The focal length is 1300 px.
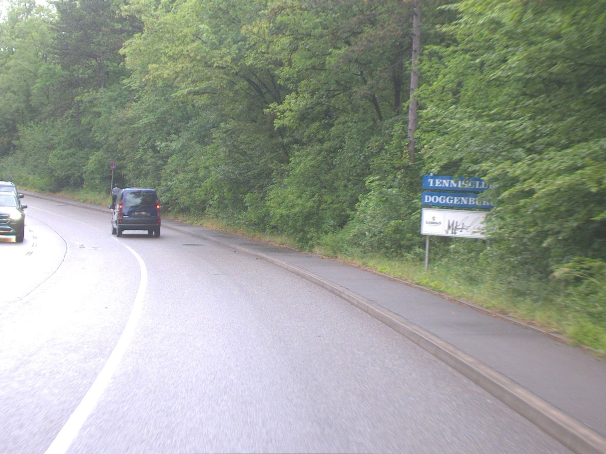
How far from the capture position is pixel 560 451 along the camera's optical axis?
27.4ft

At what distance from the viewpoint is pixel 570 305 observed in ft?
49.7

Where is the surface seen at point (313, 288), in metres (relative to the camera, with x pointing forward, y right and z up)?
(23.42, 0.18, -1.11)

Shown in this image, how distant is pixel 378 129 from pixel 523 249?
13.6 m

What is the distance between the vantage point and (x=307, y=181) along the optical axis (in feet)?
122

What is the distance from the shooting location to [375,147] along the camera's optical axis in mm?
33568

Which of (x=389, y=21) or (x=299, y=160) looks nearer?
(x=389, y=21)

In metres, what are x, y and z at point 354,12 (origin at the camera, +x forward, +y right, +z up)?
(33.19, 1.32, 5.46)

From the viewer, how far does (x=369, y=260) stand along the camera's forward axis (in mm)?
29274

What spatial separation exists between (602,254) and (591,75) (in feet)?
16.7

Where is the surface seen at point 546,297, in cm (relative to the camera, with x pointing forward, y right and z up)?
(1767, 331, -95)

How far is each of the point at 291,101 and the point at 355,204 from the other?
7442 millimetres

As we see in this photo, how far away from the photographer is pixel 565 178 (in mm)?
16889

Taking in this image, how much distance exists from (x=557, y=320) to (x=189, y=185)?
1769 inches

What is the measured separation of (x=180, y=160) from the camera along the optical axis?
61.0 m

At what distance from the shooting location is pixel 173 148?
62.1 meters

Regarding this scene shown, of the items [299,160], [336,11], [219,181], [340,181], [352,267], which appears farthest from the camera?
[219,181]

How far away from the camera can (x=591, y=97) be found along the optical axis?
2090 cm

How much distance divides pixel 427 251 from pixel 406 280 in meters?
4.67

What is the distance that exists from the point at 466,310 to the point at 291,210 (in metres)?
19.4

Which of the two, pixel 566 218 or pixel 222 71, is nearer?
pixel 566 218

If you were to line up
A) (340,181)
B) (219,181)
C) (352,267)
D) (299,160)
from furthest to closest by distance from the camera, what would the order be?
(219,181) → (299,160) → (340,181) → (352,267)

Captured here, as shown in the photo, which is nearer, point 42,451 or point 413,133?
point 42,451
